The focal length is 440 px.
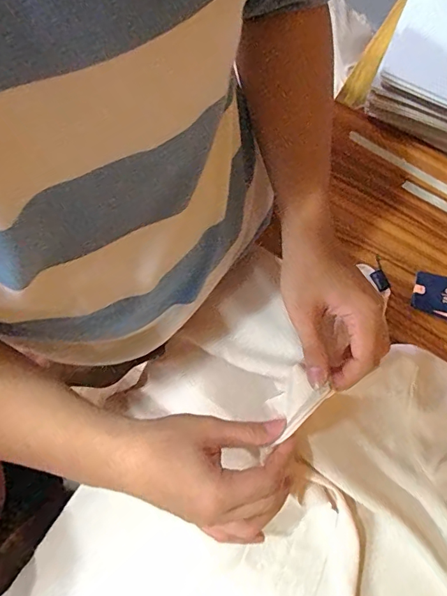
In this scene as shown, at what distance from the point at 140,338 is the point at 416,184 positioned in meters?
0.381

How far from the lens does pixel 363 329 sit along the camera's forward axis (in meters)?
0.352

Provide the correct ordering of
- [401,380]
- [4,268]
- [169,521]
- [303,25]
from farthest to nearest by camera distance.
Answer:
1. [169,521]
2. [401,380]
3. [303,25]
4. [4,268]

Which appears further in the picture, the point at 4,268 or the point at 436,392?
the point at 436,392

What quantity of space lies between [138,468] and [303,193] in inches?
10.10

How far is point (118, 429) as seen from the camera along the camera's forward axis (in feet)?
1.236

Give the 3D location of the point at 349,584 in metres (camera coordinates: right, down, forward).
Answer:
(0.128, 0.275, 0.461)

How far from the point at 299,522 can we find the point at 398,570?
106 millimetres

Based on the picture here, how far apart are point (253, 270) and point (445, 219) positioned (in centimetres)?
25.3

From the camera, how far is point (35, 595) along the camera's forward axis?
50.1cm

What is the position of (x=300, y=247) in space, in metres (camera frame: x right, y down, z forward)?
(0.068, -0.045, 0.372)

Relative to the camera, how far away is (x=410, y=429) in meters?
0.469

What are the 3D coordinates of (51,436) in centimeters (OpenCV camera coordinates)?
(-12.2, 9.7, 36.3)

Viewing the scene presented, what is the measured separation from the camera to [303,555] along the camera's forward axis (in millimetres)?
478

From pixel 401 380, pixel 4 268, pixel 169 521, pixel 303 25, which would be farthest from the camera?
pixel 169 521

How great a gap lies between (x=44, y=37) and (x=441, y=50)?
48.3 cm

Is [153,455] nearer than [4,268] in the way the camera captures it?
No

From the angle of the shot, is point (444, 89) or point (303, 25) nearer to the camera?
point (303, 25)

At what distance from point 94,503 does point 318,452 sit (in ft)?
0.792

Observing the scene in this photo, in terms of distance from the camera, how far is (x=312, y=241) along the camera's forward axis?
36.9 cm

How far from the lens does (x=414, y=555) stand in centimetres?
45.7

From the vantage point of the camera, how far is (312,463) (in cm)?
43.2

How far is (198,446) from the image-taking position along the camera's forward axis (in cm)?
37.1
